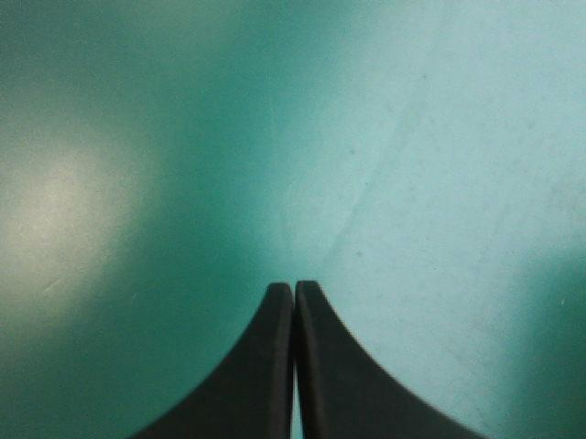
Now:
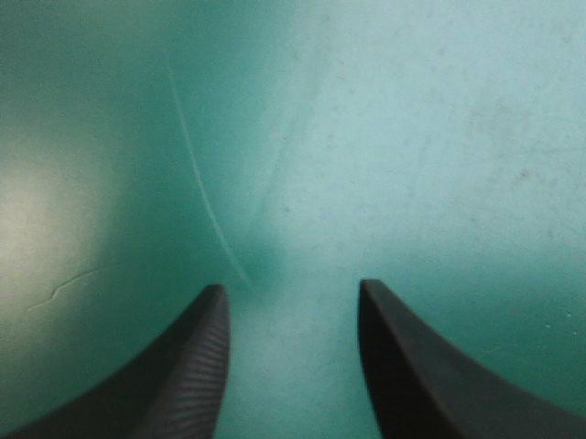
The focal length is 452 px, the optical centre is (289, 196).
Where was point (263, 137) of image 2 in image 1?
[347, 180]
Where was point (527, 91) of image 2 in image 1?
out of view
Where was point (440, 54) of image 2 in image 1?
[529, 127]
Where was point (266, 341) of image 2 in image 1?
hidden
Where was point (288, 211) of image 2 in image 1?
[360, 256]
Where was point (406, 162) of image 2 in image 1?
[483, 227]
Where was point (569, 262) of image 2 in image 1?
out of view
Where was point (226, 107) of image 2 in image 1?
[317, 146]
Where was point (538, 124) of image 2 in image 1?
out of view
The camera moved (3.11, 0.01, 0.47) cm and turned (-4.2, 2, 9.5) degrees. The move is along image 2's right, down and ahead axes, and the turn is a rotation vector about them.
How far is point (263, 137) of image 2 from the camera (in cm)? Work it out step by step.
Match in image 1: (347, 180)
Lens distortion: small
Without the rotation = (347, 180) rotated by (4.2, -2, -9.5) degrees = (325, 139)
Shift in x = 325 - 263 = 62 px
Pixels from centre = 325 - 289 = 36 px
Depth = (focal length × move right - pixels from centre × move ahead) / shift = (452 × 3.11 - 36 × 0.47) / 62 = (1405.72 - 16.92) / 62 = 1388.8 / 62 = 22.4 cm
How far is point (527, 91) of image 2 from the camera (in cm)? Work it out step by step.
Match in image 1: out of view, so can't triangulate
Estimated depth ≈ 24.9 cm
